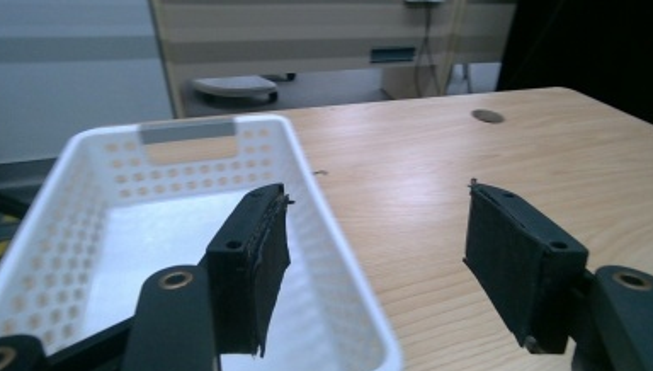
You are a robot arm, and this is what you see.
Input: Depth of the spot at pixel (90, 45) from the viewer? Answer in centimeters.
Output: 118.1 cm
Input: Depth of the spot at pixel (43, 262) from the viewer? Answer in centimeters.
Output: 21.4 cm
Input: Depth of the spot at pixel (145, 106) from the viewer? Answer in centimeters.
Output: 133.3 cm
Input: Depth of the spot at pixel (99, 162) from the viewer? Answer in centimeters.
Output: 31.3 cm
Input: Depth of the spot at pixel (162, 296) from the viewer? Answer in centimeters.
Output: 6.1 cm
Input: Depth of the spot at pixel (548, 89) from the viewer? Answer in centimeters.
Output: 66.1 cm
